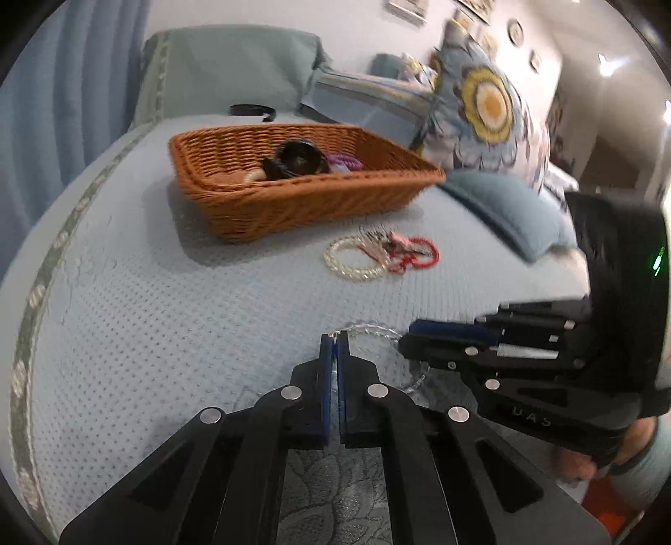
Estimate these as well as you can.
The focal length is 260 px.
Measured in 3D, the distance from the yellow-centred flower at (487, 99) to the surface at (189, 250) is 57.6 centimetres.
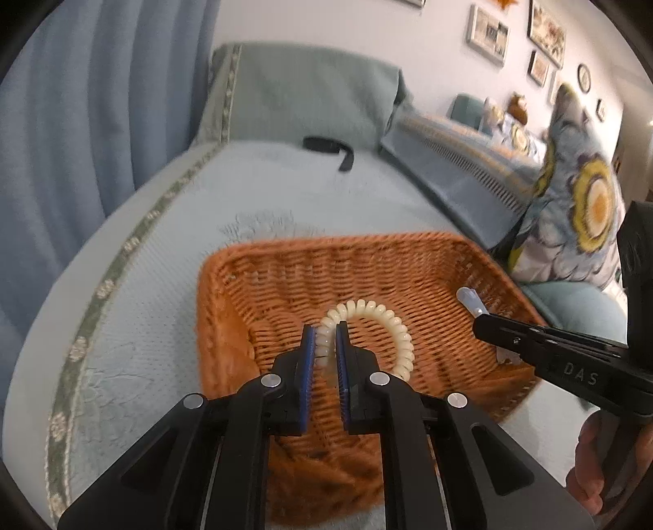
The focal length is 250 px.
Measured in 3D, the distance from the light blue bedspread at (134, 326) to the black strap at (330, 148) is 82.2 centimetres.
